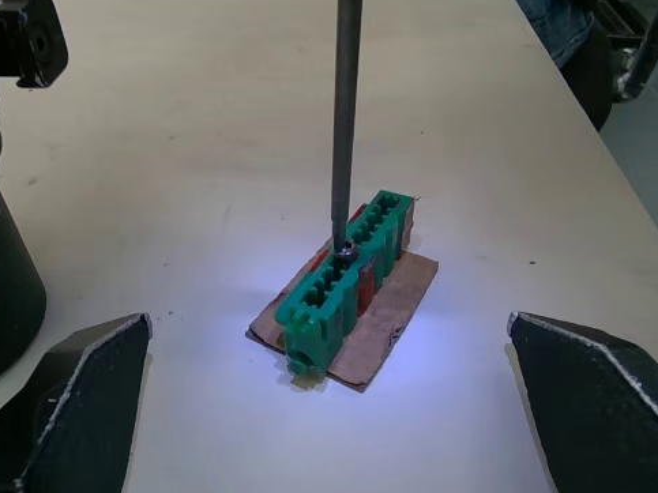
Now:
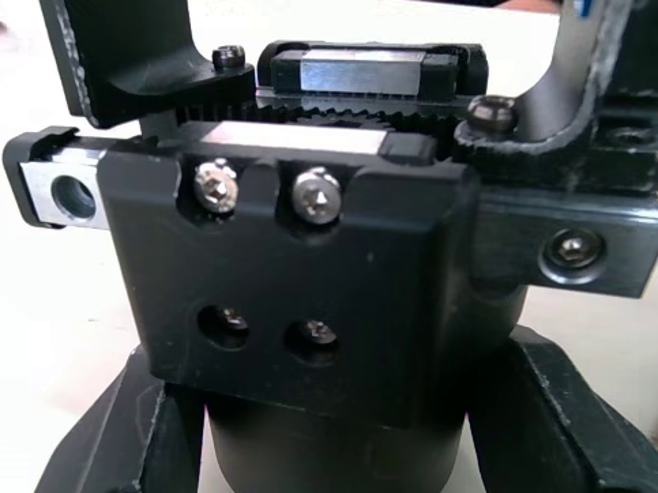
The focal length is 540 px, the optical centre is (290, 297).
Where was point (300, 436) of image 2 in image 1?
out of view
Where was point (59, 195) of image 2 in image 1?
out of view
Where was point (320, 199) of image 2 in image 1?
out of view
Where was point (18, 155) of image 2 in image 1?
out of view
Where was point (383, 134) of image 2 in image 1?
out of view
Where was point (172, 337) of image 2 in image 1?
out of view
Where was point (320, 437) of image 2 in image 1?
out of view
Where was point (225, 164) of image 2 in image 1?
out of view
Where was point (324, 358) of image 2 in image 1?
out of view
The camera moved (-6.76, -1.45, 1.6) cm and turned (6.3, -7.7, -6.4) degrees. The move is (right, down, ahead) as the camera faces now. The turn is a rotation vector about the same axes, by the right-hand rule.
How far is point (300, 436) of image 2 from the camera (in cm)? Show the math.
Same point in image 1: out of view, so can't triangulate
Estimated depth ≈ 7.3 cm
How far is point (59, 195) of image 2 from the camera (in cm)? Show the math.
Same point in image 1: out of view, so can't triangulate
Estimated depth ≈ 6.6 cm
